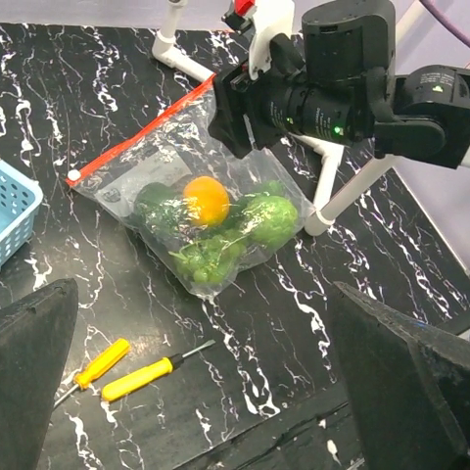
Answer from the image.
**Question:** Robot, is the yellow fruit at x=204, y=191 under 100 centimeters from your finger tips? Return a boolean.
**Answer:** true

